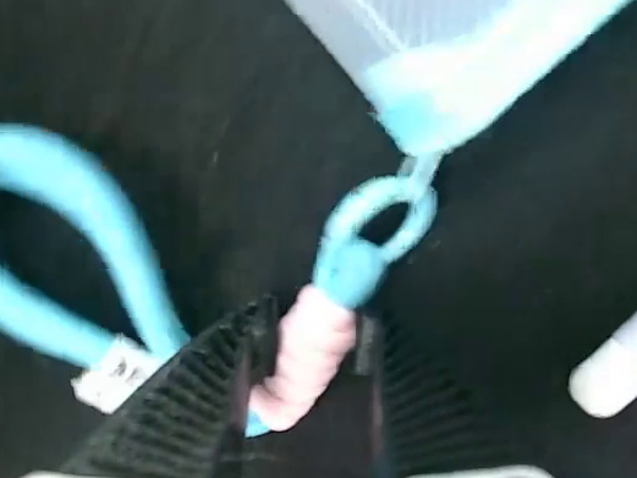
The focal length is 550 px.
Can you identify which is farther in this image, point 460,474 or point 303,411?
point 303,411

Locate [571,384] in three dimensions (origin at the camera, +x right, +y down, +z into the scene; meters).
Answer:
(0.056, 0.032, 0.122)

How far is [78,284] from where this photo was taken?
0.131 metres

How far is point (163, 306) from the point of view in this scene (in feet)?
0.407

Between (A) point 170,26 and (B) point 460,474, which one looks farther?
(A) point 170,26

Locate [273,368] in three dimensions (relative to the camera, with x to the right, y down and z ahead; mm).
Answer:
(-10, 29, 122)

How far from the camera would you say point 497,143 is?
0.365 feet

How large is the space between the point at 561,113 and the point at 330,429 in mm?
89

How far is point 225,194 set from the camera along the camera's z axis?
12.0cm

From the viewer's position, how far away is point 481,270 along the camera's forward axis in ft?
0.393

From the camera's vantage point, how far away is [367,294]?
0.393 feet

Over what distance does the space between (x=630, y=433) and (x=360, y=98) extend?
10.0 centimetres

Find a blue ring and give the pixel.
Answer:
(379,218)

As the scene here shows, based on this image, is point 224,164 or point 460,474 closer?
point 460,474

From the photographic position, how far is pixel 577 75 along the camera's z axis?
0.106 meters

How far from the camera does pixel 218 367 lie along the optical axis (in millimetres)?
104

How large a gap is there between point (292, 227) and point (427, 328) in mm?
38

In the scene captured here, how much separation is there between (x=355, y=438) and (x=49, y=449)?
79mm
